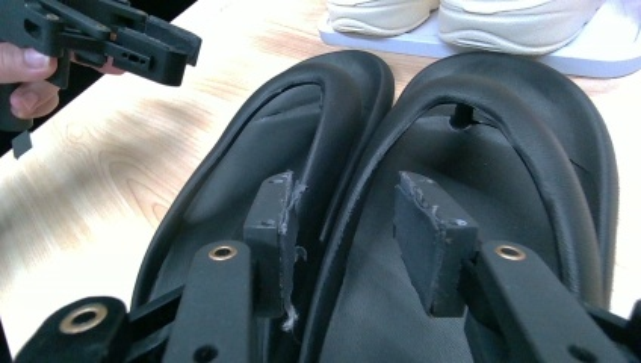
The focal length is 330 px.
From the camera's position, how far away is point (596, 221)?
5.20 inches

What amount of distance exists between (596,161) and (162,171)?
0.926 ft

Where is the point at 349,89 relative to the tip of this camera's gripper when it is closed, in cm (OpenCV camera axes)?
(0.7, -5.6, 6.4)

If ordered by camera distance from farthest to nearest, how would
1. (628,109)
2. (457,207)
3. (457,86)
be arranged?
(628,109) → (457,86) → (457,207)

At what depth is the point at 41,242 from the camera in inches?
10.48

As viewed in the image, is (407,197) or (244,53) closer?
(407,197)

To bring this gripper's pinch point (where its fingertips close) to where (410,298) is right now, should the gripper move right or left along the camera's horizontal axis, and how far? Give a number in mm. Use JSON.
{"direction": "right", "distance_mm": 29}

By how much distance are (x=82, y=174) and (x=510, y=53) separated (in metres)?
0.360

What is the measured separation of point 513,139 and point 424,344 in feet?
0.257

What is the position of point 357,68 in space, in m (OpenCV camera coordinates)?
(0.026, -0.078, 0.229)

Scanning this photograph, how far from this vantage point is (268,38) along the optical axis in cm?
34.5

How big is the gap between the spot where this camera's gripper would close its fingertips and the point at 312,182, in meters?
0.023

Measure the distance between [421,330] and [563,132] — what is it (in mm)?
117

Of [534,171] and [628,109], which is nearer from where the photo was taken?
[534,171]

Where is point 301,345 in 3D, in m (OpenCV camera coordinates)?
(-0.007, 0.059, 0.118)

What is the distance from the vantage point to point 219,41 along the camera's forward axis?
374mm

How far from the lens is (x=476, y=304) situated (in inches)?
2.65

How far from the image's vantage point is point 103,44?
0.189 m

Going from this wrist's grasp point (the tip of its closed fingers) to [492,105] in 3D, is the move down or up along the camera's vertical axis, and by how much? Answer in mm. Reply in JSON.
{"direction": "up", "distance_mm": 33}

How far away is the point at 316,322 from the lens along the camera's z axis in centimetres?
12.0

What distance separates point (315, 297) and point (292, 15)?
1.073 ft

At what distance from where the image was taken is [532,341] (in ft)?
0.158

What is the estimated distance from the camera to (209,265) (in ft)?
0.218

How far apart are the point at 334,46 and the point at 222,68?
0.392 feet

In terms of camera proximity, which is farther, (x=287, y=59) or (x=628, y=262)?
(x=287, y=59)

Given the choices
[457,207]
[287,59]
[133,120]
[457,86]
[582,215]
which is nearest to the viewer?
[457,207]

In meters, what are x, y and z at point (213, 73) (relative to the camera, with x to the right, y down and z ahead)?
(-0.109, -0.111, 0.337)
